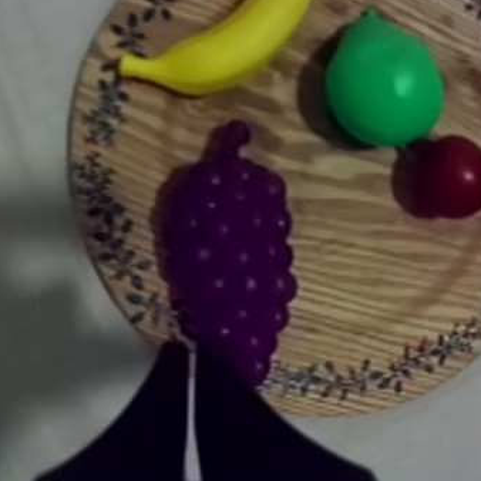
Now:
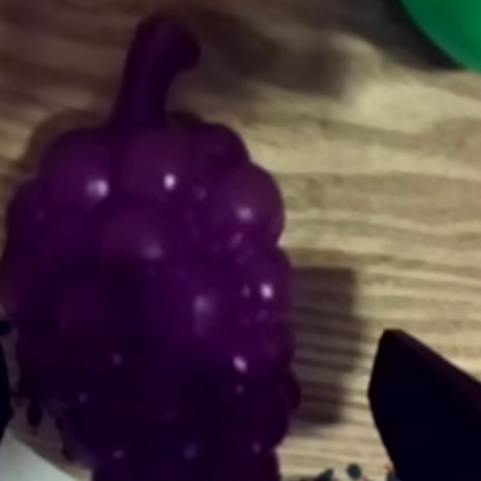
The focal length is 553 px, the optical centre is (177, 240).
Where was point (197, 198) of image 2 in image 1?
[252, 183]
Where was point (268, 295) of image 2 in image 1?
[281, 225]
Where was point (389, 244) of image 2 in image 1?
[336, 233]
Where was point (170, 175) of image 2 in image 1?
[245, 173]
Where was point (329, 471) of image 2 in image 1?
[314, 365]
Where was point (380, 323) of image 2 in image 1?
[335, 277]
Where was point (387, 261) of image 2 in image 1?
[336, 242]
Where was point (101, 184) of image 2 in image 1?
[218, 179]
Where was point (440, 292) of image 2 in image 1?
[366, 261]
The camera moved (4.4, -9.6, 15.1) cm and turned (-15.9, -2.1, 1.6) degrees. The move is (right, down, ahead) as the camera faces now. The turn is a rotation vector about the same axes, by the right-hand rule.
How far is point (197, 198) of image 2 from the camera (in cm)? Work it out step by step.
In image 1: (252, 183)
Lens distortion: small
Corrected for the turn = (252, 183) rotated by (15.9, 2.1, -1.6) degrees = (275, 16)
Disparity in y = 16 − 198 = -182 px
Pixels from centre = 16 − 240 = -224 px
Depth = (focal length × move down − pixels from centre × move ahead) ÷ disparity = (553 × (-9.6) − (-224) × 15.1) ÷ (-182) = (-5308.8 − (-3382.4)) ÷ (-182) = -1926.4 ÷ (-182) = 10.6 cm
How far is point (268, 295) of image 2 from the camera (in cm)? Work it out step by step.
In image 1: (281, 225)
Lens distortion: small
Corrected for the turn = (281, 225) rotated by (15.9, 2.1, -1.6) degrees = (305, 62)
Disparity in y = 62 − 295 = -233 px
Pixels from centre = 62 − 240 = -178 px
Depth = (focal length × move down − pixels from centre × move ahead) ÷ disparity = (553 × (-9.6) − (-178) × 15.1) ÷ (-233) = (-5308.8 − (-2687.8)) ÷ (-233) = -2621 ÷ (-233) = 11.2 cm
